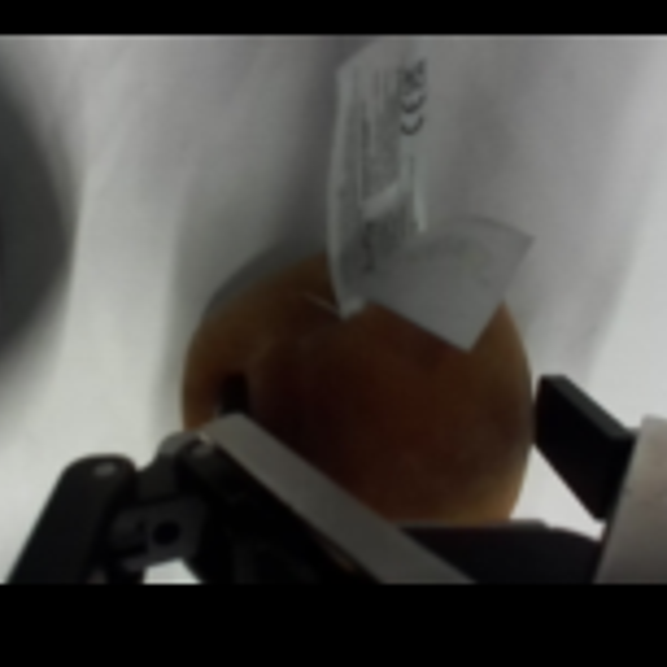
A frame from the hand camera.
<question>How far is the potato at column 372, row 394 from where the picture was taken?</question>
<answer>13.6 cm</answer>
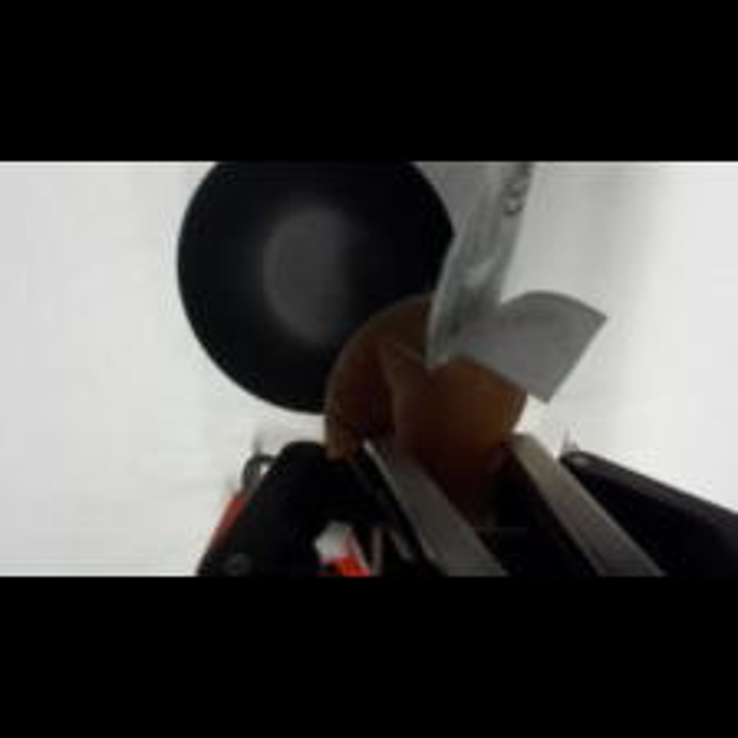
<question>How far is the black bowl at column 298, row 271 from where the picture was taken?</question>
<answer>30.1 cm</answer>
